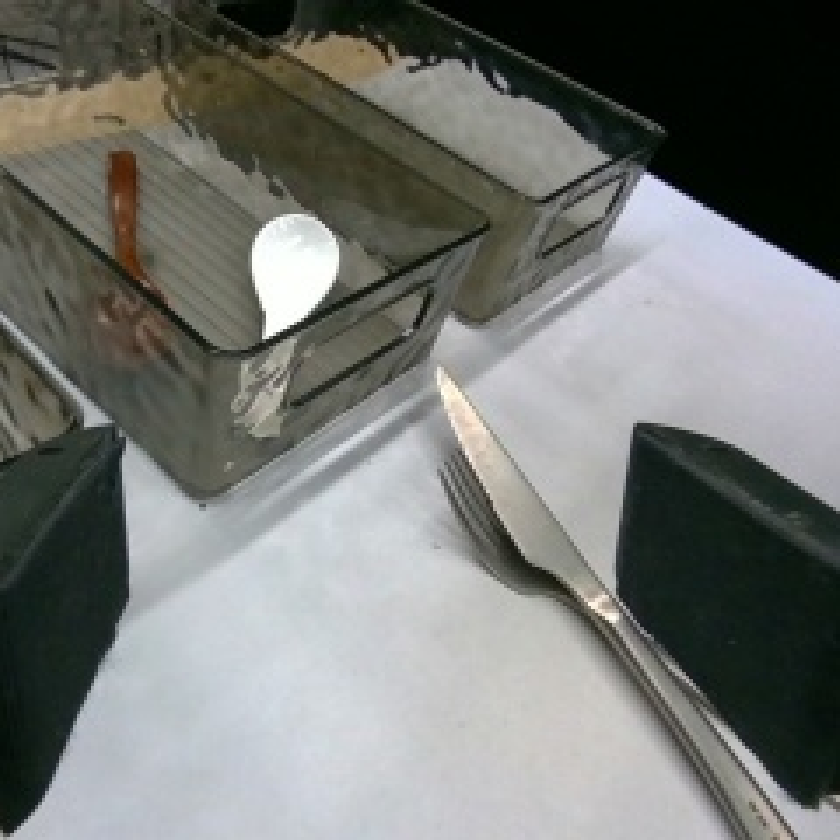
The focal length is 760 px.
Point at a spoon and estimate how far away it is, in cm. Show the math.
Pixel: (295, 250)
Endpoints: (253, 276), (334, 276)
Size in pixels = 334 − 253 = 81 px
Physical size ≈ 3.9 cm
Distance from the camera = focal length × physical size ÷ size in pixels = 760 × 3.9 ÷ 81 = 36.6 cm
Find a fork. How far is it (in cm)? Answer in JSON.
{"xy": [533, 582], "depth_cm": 28.6}
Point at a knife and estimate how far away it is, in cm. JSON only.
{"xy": [533, 530], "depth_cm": 28.8}
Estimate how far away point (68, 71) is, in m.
0.418
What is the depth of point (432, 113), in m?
0.517
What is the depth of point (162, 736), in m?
0.223
